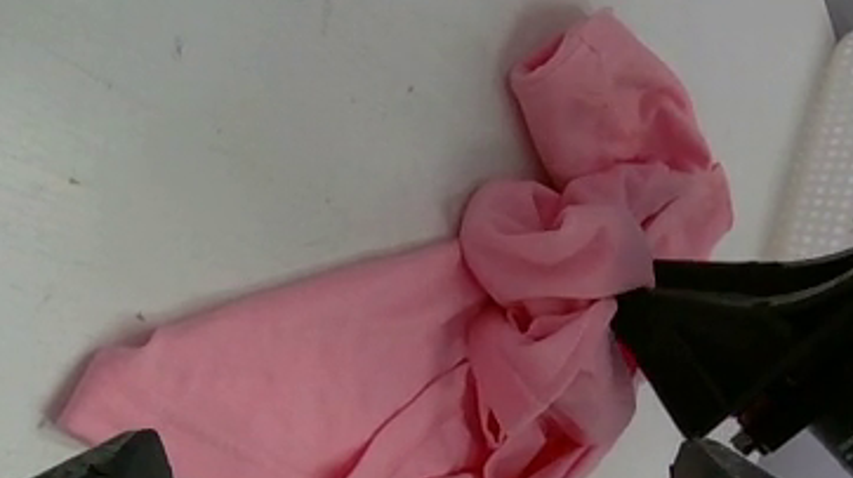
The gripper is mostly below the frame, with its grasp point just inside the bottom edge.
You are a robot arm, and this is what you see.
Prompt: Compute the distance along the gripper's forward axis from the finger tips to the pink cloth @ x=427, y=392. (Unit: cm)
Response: 16.3 cm from the fingertips.

